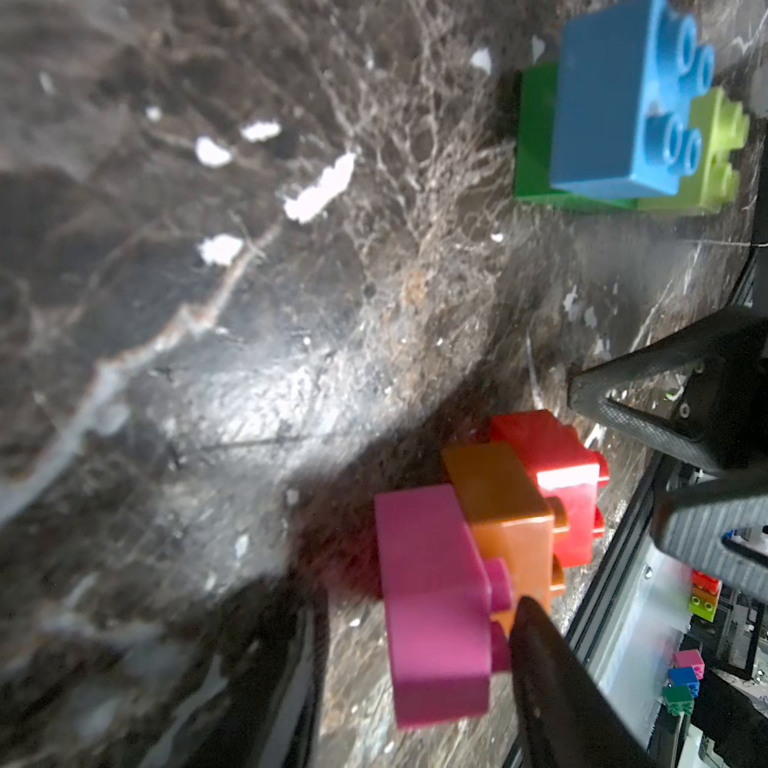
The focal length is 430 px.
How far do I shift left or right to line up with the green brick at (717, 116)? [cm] 9.4 right
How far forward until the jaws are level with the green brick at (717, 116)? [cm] 8.8
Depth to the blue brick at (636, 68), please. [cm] 8.5
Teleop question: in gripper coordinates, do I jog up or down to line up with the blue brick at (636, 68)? up
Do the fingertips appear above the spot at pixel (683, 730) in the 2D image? yes
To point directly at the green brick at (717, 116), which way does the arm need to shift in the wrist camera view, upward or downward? up
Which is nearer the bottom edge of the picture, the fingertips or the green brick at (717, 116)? the fingertips
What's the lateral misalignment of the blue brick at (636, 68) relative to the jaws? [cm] 4.5 right
